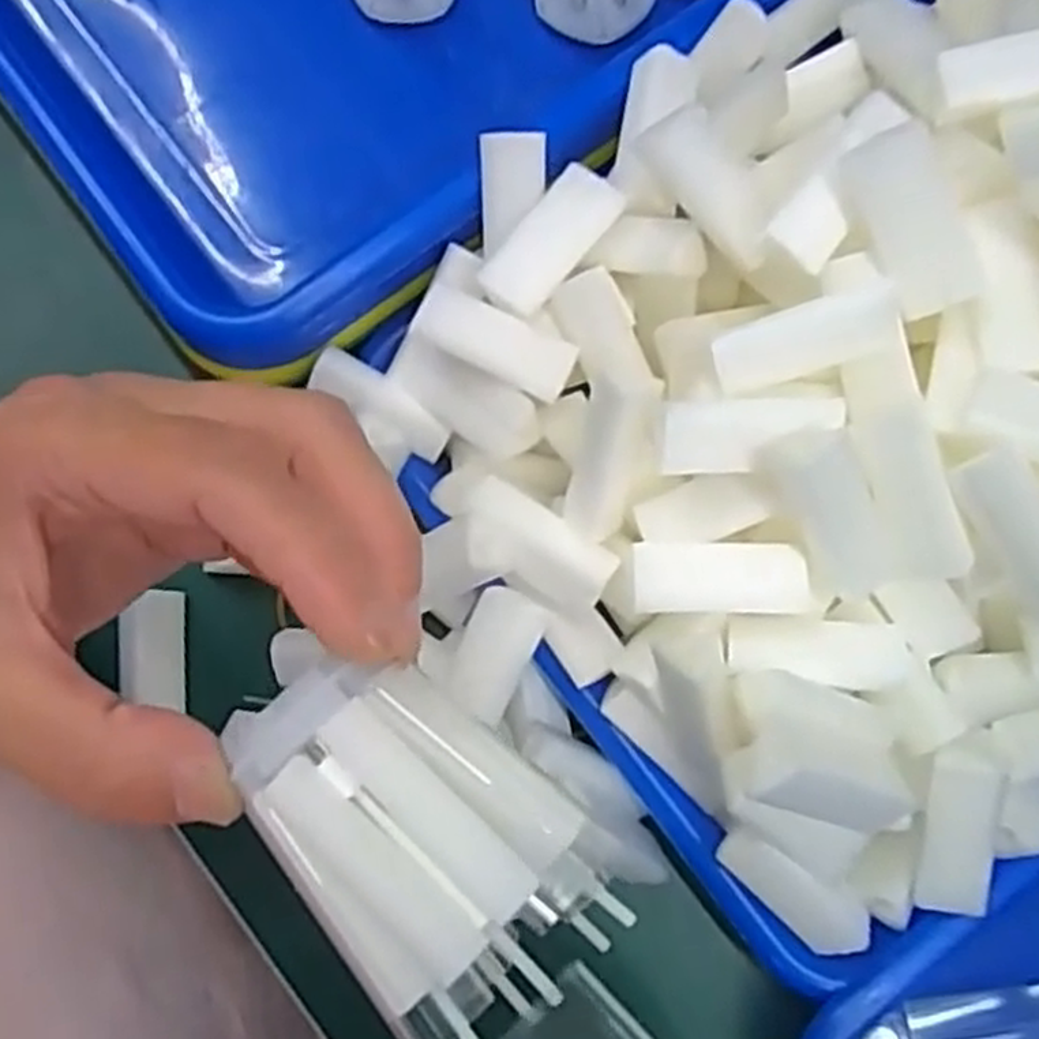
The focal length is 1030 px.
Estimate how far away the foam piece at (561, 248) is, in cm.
28.9
